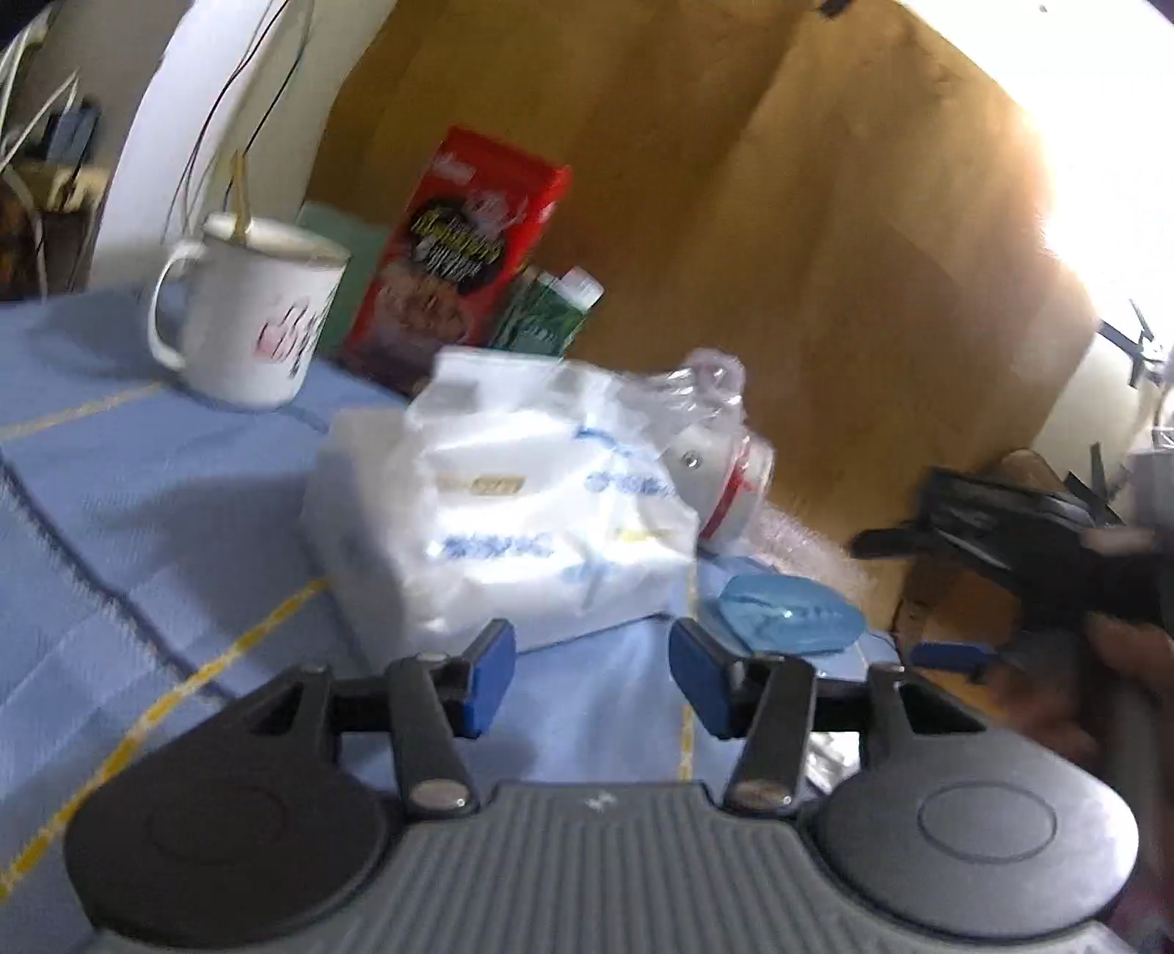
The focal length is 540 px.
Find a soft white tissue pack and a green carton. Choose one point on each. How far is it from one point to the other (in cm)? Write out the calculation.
Soft white tissue pack: pixel (508, 505), depth ≈ 17.8 cm
Green carton: pixel (547, 311), depth ≈ 33.4 cm
Offset across the image ≈ 12.2 cm
Depth offset = 33.4 - 17.8 = 15.6 cm
Straight-line distance = √(offset across the image² + depth offset²) = √(12.2² + 15.6²) = 19.8 cm
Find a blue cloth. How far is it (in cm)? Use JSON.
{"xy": [147, 515], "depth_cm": 14.1}
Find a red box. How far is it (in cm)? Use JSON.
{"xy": [456, 257], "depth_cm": 31.1}
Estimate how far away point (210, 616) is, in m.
0.13
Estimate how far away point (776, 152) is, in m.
0.37
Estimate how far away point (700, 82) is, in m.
0.35
